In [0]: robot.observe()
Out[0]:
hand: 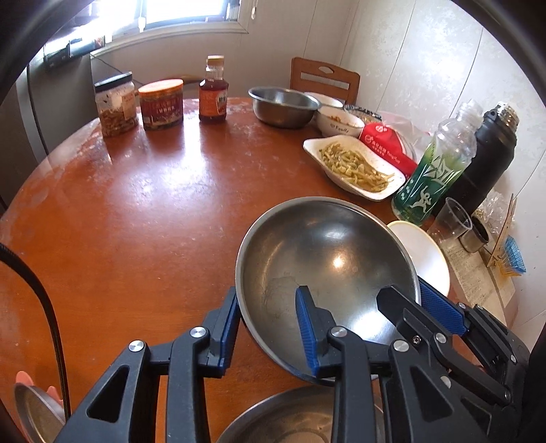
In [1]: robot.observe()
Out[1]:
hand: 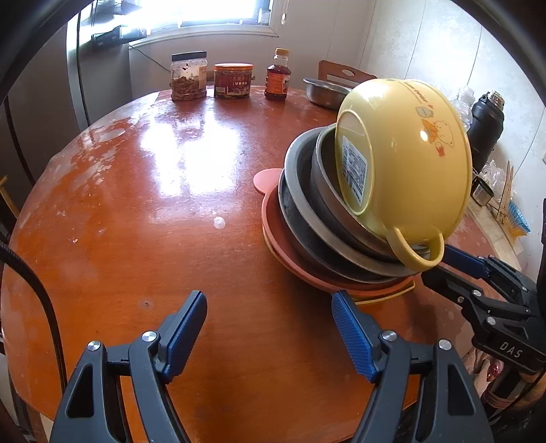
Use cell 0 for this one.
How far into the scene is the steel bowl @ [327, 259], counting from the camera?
149 mm from the camera.
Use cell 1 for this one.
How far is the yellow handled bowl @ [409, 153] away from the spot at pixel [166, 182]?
It's about 231 mm.
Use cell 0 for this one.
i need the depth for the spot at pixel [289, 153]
Estimated at 347 mm.
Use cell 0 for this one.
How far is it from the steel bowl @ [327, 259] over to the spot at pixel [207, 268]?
My estimate is 116 mm.
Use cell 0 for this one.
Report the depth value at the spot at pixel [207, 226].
About 229 mm from the camera.
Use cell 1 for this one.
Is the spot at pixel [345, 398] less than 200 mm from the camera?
Yep.
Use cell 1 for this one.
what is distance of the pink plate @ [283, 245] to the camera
The camera is 137 mm from the pink plate @ [283, 245].
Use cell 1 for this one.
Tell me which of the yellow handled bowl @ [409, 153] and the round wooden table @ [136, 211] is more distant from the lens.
That would be the round wooden table.
